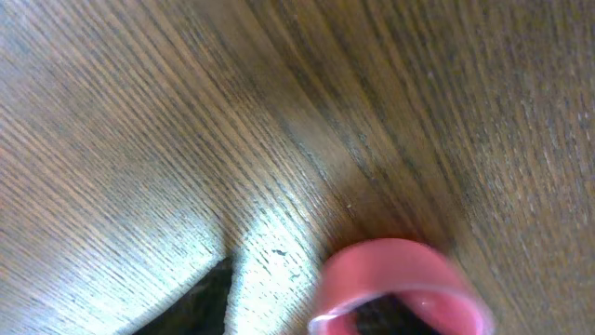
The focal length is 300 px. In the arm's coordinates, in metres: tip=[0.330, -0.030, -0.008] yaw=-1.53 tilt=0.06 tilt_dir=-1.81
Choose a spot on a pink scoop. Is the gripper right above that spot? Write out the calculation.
Pink scoop: pixel (387, 265)
Where the gripper would land: (294, 266)
Offset right in the image ≈ 0.025 m
Offset up in the image ≈ 0.011 m
Image right, in the arm's axes = (cos(yaw), sin(yaw)) = (cos(-1.53), sin(-1.53)) = (0.041, -0.999)
Image up, in the arm's axes = (-sin(yaw), cos(yaw)) = (0.999, 0.041)
Move = offset right × image right + offset up × image up = 0.025 × (0.041, -0.999) + 0.011 × (0.999, 0.041) = (0.012, -0.025) m
Goal = tip + move = (0.330, -0.030) + (0.012, -0.025) = (0.342, -0.055) m
Length of the move = √(0.012² + (-0.025)²) = 0.028 m
Lined up (within 0.02 m)? 0.028 ≥ 0.02, so no
